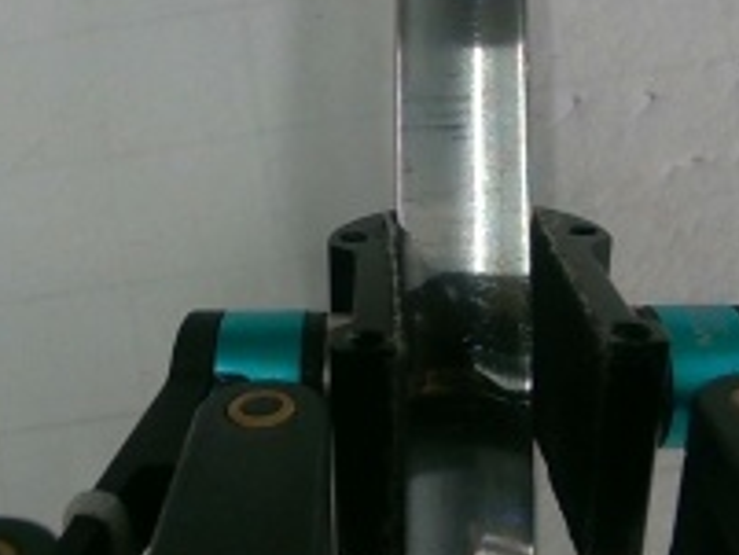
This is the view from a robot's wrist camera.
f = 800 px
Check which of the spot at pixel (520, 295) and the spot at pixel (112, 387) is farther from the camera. the spot at pixel (112, 387)
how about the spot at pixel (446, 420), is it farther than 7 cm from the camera yep
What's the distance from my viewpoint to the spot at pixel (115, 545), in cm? around 5.8 cm
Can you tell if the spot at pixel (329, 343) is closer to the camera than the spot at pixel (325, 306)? yep
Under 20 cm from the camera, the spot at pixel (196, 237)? yep
